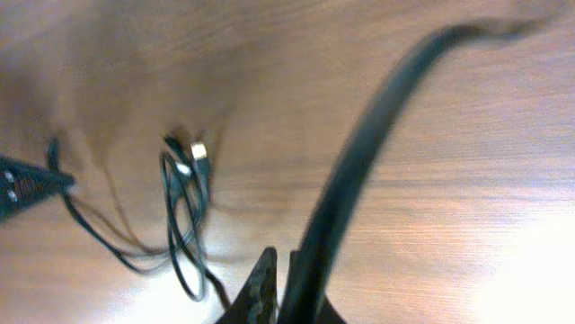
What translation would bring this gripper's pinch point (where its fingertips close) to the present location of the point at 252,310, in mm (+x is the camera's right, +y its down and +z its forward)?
(-6, -5, -36)

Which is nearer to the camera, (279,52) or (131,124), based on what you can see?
(279,52)

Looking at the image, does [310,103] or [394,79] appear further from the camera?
[310,103]

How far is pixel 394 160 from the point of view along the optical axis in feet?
0.764

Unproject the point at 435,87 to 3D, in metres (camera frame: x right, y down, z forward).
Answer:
(0.112, -0.054, 0.216)

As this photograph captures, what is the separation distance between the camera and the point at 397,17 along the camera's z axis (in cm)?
22.3

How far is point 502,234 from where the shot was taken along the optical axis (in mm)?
207

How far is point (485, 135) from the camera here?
0.676ft

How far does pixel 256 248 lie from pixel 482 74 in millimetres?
243

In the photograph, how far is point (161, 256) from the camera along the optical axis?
35.2cm

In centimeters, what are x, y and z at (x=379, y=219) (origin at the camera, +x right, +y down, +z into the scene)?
(7.9, 4.8, 24.2)

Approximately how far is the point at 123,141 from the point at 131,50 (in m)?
0.110

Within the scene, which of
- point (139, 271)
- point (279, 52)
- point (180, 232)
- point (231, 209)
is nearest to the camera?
point (279, 52)

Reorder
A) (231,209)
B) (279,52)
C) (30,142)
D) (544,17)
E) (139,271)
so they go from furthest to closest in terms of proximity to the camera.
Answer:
(30,142) > (139,271) > (231,209) > (279,52) > (544,17)

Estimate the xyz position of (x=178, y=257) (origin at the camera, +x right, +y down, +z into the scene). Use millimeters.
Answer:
(-125, 113, 340)

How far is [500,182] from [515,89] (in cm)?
6.4

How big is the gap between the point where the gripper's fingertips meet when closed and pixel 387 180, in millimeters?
166

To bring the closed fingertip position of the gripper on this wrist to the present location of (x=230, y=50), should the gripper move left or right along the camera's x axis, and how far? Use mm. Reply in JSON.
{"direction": "left", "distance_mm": 53}

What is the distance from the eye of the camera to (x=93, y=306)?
418 mm

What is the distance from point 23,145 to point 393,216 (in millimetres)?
552

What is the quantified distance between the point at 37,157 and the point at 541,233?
0.611 meters

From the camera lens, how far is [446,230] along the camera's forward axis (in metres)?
0.222

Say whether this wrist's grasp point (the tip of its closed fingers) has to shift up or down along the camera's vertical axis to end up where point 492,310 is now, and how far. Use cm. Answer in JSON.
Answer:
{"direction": "down", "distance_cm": 7.6}

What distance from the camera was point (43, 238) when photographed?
0.456 m

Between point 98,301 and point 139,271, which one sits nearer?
point 139,271

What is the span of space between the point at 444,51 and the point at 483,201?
0.369 ft

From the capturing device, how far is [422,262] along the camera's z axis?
231 millimetres
